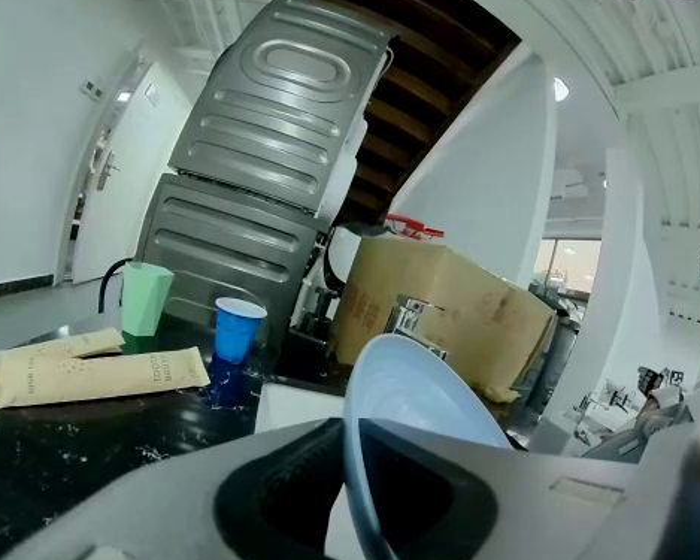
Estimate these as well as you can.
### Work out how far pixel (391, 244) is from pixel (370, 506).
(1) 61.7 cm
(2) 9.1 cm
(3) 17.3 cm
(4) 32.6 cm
(1)

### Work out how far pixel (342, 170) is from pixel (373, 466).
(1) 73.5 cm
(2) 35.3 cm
(1)

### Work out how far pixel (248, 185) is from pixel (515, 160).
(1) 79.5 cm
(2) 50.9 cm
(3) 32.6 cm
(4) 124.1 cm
(4)

